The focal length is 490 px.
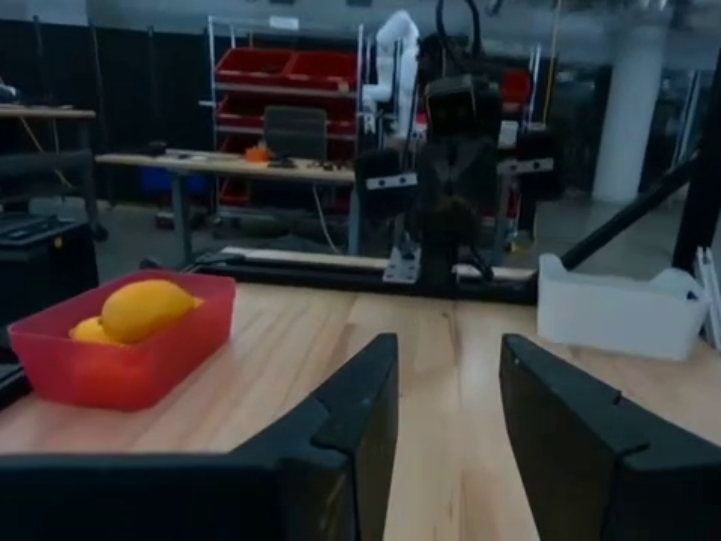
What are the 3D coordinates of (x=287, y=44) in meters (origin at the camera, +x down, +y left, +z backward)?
(-1.798, 0.568, -3.950)

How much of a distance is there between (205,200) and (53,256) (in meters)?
1.646

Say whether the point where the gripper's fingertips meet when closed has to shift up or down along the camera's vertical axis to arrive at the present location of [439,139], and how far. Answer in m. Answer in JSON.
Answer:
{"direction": "up", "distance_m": 0.141}

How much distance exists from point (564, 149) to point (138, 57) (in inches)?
168.74

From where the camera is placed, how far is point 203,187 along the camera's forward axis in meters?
3.701

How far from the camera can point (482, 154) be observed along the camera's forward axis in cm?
40.9

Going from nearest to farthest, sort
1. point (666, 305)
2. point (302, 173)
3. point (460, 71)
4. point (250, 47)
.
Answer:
point (460, 71)
point (666, 305)
point (302, 173)
point (250, 47)

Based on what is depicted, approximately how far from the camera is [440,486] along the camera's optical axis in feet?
1.159

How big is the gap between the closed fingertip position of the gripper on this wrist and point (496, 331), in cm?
53.4

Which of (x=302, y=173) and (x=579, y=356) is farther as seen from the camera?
(x=302, y=173)

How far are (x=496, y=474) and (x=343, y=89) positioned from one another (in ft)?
11.393

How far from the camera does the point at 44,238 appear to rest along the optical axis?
2.113m

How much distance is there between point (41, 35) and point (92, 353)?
459.3 cm

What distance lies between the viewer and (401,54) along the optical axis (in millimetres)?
2334

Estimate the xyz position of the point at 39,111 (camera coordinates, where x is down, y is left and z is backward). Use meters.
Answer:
(-1.037, 2.084, -3.405)

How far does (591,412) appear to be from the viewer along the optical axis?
6.7 centimetres

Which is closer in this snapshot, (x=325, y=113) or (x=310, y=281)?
(x=310, y=281)

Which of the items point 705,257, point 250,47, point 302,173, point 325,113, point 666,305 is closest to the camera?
point 666,305

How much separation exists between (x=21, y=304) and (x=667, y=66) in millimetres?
5015

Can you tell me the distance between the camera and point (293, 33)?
3948mm

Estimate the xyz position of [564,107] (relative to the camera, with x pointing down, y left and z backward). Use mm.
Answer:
(-1506, -1878, -4312)

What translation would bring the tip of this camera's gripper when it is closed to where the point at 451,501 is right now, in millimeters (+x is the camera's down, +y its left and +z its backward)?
(145, -43, -233)

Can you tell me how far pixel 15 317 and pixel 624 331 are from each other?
2.349 m

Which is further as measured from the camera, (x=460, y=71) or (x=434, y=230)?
(x=434, y=230)

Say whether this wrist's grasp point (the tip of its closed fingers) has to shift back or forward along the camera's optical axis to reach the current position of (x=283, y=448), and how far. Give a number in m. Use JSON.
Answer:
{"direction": "back", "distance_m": 0.047}

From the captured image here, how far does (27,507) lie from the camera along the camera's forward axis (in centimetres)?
3.9

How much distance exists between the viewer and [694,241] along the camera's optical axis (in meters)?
0.643
